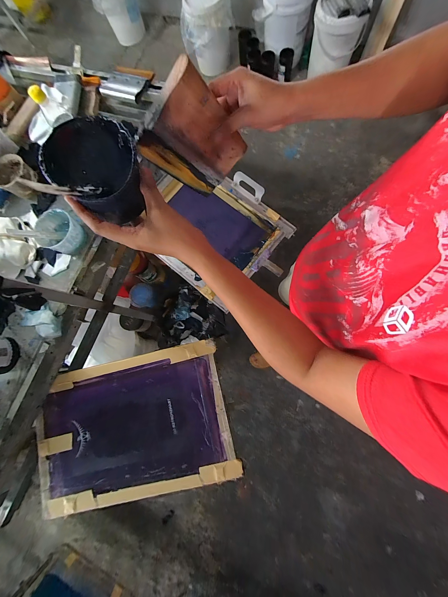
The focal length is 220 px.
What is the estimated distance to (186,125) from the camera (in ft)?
0.993

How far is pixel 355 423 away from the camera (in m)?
0.251

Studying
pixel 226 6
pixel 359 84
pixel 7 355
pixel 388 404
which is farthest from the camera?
pixel 226 6

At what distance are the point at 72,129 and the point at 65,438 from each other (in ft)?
2.502

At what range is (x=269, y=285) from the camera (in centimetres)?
123.8

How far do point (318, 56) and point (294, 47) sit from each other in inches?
8.44

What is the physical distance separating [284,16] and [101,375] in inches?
81.50

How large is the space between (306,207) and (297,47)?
40.86 inches

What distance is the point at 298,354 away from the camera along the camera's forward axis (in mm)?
286

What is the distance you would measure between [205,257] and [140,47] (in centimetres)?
258.9

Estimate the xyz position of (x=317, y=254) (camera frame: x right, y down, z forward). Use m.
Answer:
(0.151, -0.071, 0.348)

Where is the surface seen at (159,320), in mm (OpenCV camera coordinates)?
(-309, 106, 1033)

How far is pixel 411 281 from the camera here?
20.0 centimetres

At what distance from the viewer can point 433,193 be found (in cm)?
19.2

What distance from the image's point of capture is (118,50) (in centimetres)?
171.6

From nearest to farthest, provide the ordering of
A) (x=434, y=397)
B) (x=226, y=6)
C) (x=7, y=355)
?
1. (x=434, y=397)
2. (x=7, y=355)
3. (x=226, y=6)

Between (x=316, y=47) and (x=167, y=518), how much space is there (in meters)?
2.688

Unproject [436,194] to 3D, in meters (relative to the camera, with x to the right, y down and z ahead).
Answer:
(0.187, -0.091, 0.190)

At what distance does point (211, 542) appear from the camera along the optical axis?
3.349ft

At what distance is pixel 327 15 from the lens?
45.07 inches

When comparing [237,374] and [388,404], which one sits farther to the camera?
[237,374]

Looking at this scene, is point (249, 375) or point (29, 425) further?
point (249, 375)

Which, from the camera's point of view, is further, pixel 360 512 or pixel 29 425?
pixel 360 512
